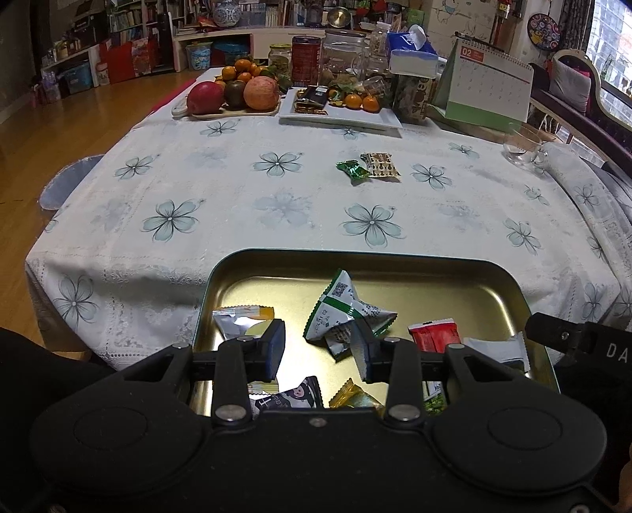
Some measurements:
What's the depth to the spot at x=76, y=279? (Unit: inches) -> 10.9 inches.
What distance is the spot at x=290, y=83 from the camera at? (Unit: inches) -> 25.8 inches.
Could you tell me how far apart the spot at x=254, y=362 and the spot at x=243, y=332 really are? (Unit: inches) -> 5.2 inches.
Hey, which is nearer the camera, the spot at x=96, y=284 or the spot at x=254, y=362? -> The spot at x=254, y=362.
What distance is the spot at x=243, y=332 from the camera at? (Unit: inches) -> 8.8 inches.
